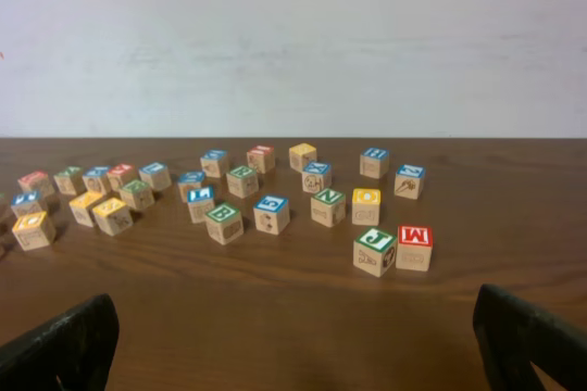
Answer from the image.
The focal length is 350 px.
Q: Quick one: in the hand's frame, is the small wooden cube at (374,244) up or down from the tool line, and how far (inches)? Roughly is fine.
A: Move 4 inches down.
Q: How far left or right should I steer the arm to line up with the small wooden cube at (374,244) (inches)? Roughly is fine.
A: 3 inches to the right.
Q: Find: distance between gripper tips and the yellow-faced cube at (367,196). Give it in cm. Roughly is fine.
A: Around 31 centimeters, I'd say.
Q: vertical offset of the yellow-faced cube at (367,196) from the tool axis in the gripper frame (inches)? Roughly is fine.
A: Move the gripper 4 inches down.
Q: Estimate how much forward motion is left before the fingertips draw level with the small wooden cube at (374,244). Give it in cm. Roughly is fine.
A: 20 centimeters forward.
